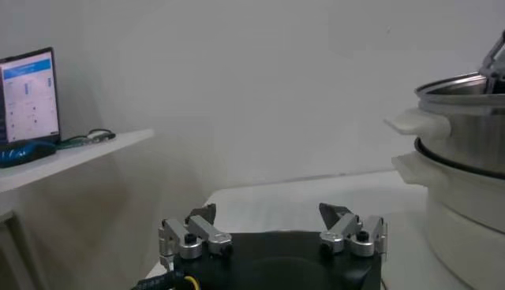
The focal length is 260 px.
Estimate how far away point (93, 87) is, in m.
0.746
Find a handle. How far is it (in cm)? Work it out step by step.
Location: (423, 124)
Endpoints: (394, 117), (450, 131)
Size in pixels = √((450 − 394)² + (131 − 117)²) = 58 px
True size ≈ 6.4 cm
Distance = focal length × true size / size in pixels = 260 × 6.4 / 58 = 28.7 cm
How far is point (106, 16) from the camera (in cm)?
68.6
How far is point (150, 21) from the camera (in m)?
0.665
